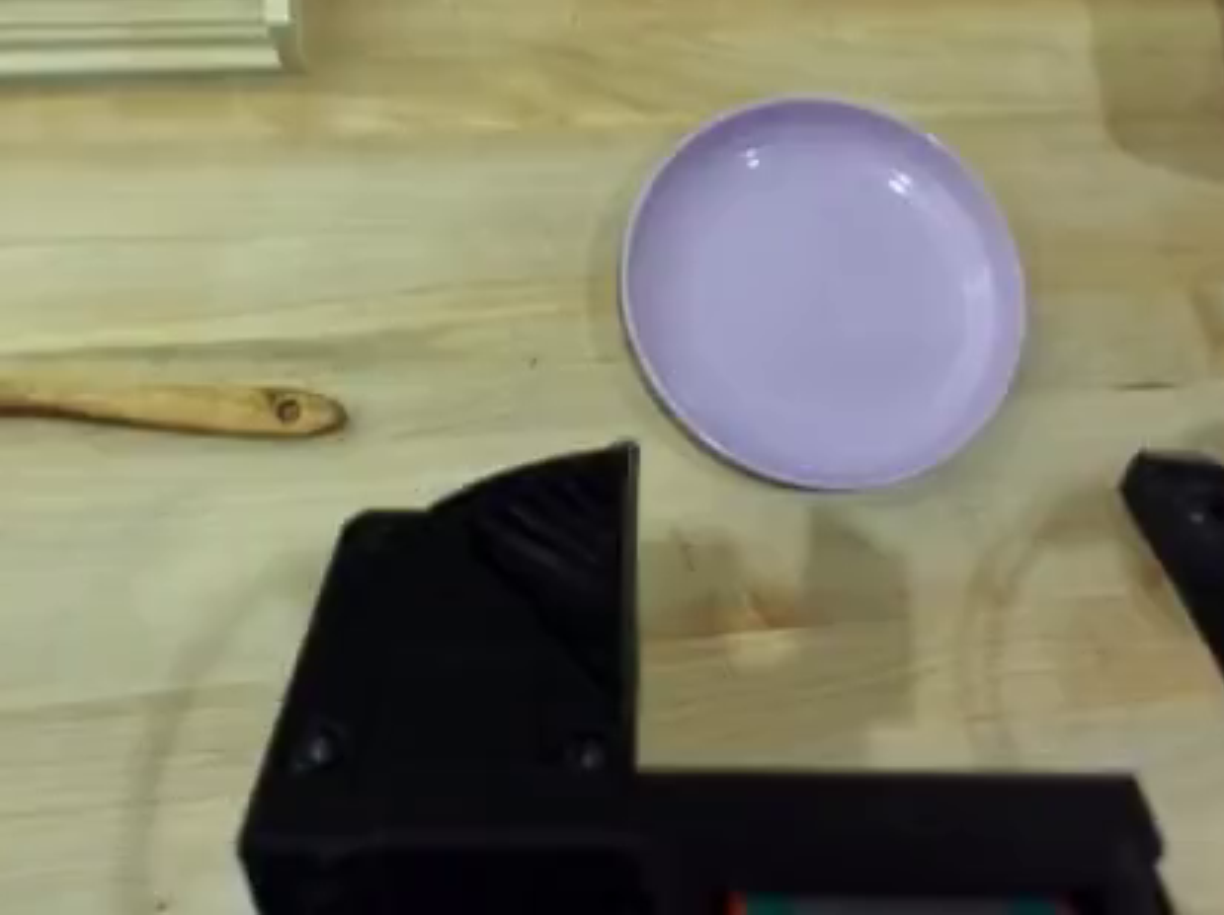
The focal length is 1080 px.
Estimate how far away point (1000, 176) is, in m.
0.508
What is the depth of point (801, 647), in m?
0.443
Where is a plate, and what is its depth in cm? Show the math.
Position in the image: (825, 288)
Edge pixels: (620, 294), (1023, 294)
Span in pixels = 1023 - 620 = 403 px
Real span: about 17.7 cm
Distance from the camera = focal length * real span / span in pixels = 1080 * 17.7 / 403 = 47.4 cm
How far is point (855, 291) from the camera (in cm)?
48.1
